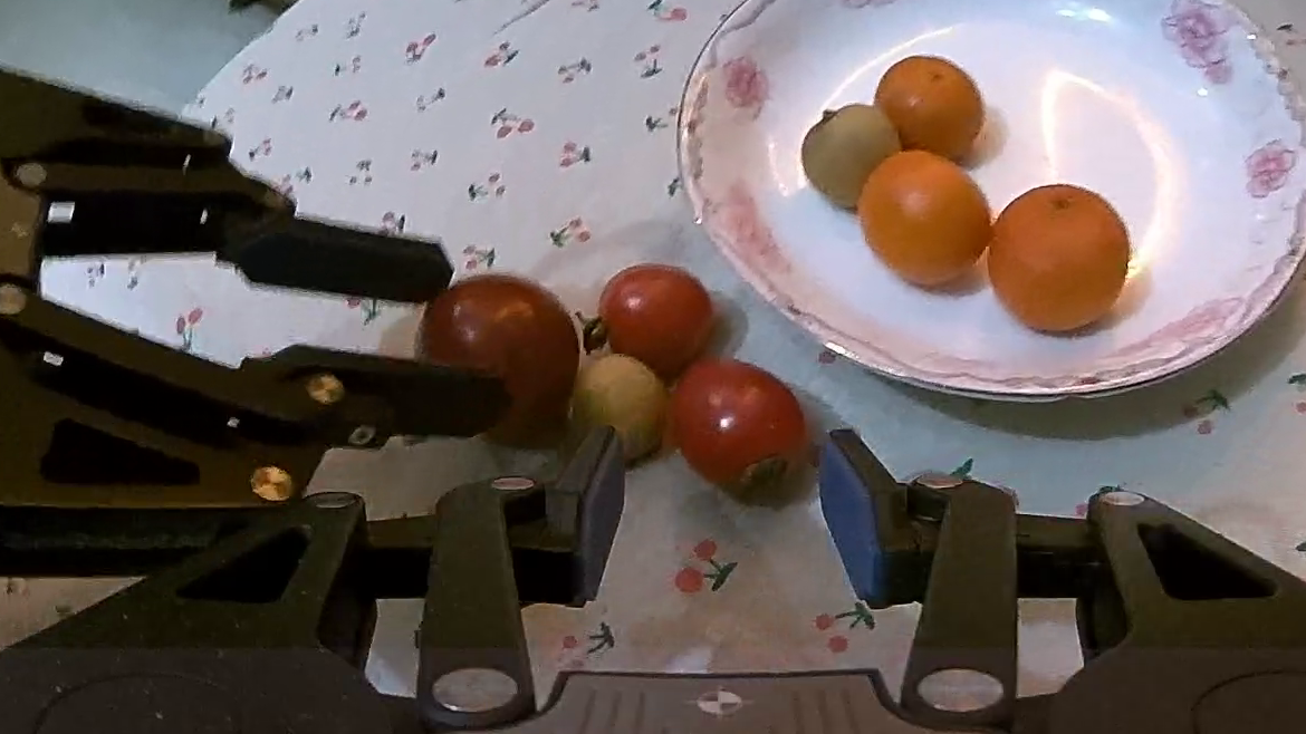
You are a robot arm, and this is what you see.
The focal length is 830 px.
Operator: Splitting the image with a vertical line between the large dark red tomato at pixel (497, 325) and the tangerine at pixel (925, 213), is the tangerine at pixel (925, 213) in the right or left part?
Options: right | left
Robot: right
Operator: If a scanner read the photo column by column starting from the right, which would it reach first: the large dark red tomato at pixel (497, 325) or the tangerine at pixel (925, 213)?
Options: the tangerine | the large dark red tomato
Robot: the tangerine
